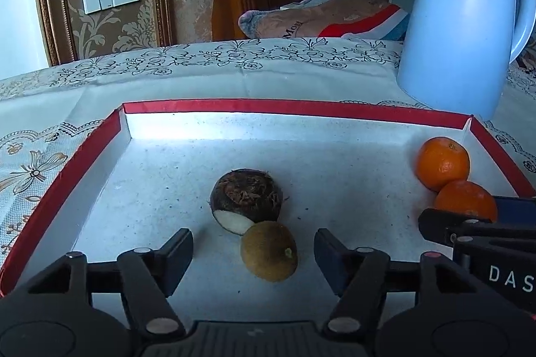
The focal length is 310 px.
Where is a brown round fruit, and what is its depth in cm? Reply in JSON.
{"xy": [267, 244], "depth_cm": 14.2}
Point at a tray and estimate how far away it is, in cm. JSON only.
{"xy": [141, 179], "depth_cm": 21.7}
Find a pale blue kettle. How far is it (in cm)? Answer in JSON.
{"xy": [465, 31], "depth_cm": 26.4}
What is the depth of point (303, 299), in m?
0.14
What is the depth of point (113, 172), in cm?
22.2
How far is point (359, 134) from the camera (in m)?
0.25
